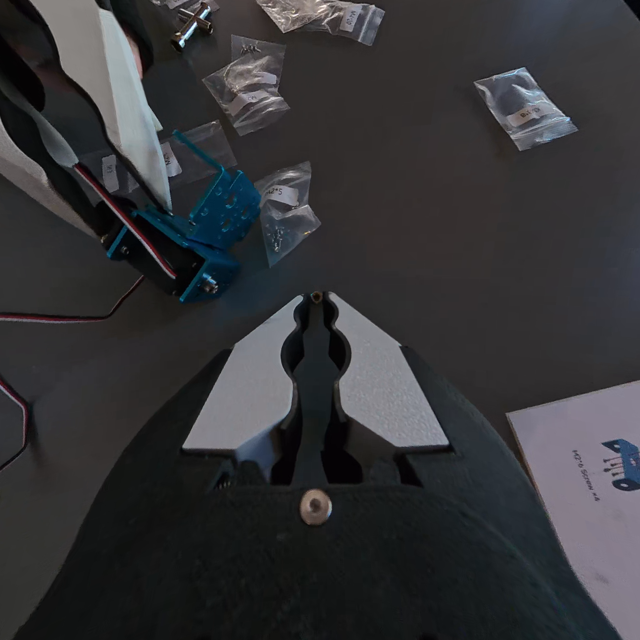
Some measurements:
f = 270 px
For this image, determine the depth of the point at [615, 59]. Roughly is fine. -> about 7 inches
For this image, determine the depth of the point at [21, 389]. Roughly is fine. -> about 6 inches
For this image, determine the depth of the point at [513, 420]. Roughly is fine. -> about 5 inches
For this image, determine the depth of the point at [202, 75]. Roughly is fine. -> about 8 inches
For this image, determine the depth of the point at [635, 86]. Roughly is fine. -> about 7 inches
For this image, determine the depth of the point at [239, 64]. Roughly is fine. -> about 8 inches
